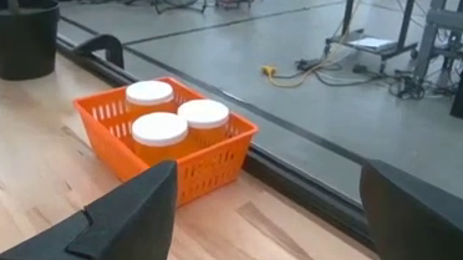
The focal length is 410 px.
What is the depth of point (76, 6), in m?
4.503
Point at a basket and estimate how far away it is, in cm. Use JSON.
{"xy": [209, 169], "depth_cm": 34.2}
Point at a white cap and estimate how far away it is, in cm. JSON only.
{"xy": [207, 115], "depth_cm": 35.6}
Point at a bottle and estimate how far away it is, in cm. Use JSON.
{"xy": [159, 128], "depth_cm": 33.0}
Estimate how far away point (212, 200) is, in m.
0.358
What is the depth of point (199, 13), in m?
4.396
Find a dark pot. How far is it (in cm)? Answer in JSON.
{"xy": [19, 36], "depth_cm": 54.3}
